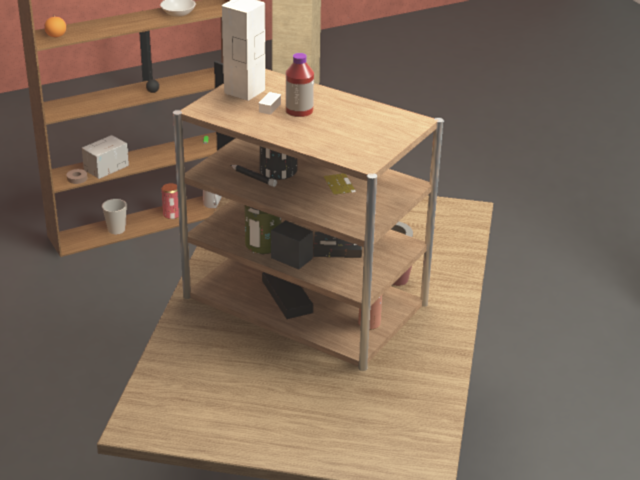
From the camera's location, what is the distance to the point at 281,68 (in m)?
5.09

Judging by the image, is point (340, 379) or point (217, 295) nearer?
point (340, 379)

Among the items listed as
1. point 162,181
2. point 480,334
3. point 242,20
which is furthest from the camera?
point 162,181

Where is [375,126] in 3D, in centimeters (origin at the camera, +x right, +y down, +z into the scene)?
(12.3, -25.1, 265.1)

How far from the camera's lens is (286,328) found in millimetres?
2843

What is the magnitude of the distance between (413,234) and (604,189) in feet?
5.87

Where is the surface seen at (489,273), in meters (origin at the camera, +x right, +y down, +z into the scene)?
(0.604, 0.119, 4.269)

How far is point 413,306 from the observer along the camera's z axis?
2926mm

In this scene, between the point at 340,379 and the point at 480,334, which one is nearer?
the point at 340,379

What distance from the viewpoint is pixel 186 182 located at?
2.78m

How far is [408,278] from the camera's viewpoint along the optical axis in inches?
119.38

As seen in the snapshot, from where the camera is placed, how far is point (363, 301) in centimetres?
263.7

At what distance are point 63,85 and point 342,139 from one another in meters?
3.15

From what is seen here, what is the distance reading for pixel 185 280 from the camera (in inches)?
115.44

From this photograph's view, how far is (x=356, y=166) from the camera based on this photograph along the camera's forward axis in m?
2.50

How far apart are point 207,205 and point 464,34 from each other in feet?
6.74

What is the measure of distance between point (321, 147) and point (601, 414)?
156.2 centimetres

